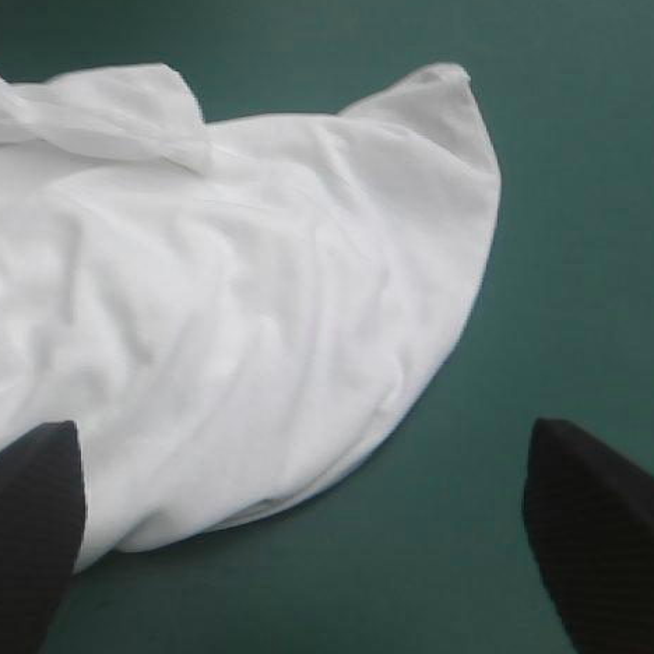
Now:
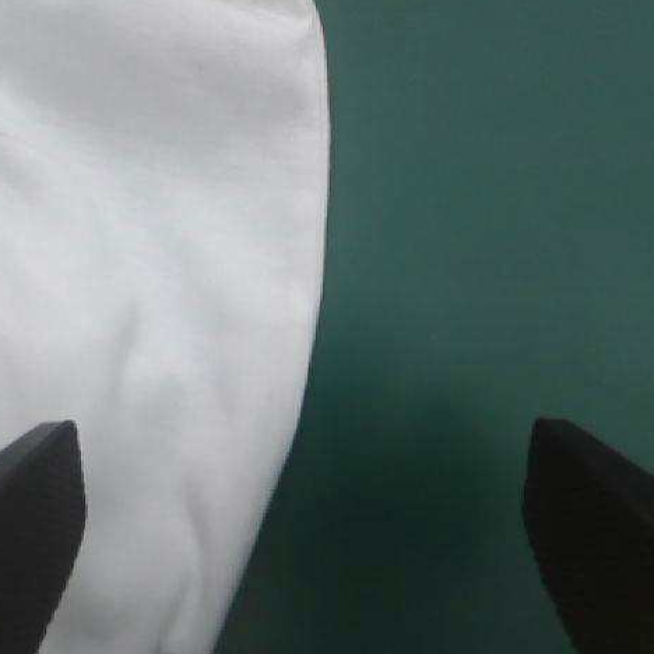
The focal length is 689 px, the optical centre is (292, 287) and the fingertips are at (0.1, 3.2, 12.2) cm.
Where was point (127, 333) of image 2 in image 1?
[385, 277]
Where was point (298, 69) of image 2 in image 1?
[486, 193]
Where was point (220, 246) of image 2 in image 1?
[431, 257]
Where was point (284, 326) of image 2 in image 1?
[457, 296]
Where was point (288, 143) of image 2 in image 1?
[475, 223]
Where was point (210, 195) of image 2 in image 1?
[431, 236]
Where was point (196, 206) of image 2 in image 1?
[423, 239]
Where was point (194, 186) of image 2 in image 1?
[425, 231]
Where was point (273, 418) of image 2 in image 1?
[445, 331]
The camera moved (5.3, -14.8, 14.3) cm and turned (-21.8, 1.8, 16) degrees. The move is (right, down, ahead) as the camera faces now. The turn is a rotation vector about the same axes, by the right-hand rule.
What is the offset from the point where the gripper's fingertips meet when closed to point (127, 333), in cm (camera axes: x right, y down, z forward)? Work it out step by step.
Match in image 1: (385, 277)
Lens distortion: small
With the camera's turn undone = (385, 277) rotated by (21.8, -1.8, -16) degrees = (325, -22)
Shift in y = -22 − 333 = -355 px
Pixels from centre = -22 − 287 = -309 px
Depth = (focal length × move down − pixels from centre × move ahead) / shift = (689 × (-14.8) − (-309) × 14.3) / (-355) = (-10197.2 − (-4418.7)) / (-355) = -5778.5 / (-355) = 16.3 cm
Right of the camera = (x − centre x) × depth / focal length = (127 − 292) × 16.3 / 689 = -3.9 cm
Down from the camera = (y − centre y) × depth / focal length = (333 − 287) × 16.3 / 689 = 1.1 cm
From the fingertips = (right, down, depth) − fingertips = (-3.9, 1.1, 16.3) − (0.1, 3.2, 12.2) = (-4.0, -2.1, 4.1) cm
Would the fingertips close on that exact spot? no
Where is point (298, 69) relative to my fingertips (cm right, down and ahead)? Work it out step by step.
Match in image 1: (486, 193)
Lens distortion: small
With the camera's turn undone = (486, 193) rotated by (21.8, -1.8, -16) degrees = (412, -156)
Shift in y = -156 − 69 = -225 px
Pixels from centre = -156 − 287 = -443 px
Depth = (focal length × move down − pixels from centre × move ahead) / shift = (689 × (-14.8) − (-443) × 14.3) / (-225) = (-10197.2 − (-6334.9)) / (-225) = -3862.3 / (-225) = 17.2 cm
Right of the camera = (x − centre x) × depth / focal length = (298 − 292) × 17.2 / 689 = 0.1 cm
Down from the camera = (y − centre y) × depth / focal length = (69 − 287) × 17.2 / 689 = -5.4 cm
From the fingertips = (right, down, depth) − fingertips = (0.1, -5.4, 17.2) − (0.1, 3.2, 12.2) = (0.0, -8.6, 5.0) cm
Would the fingertips close on that exact spot? no
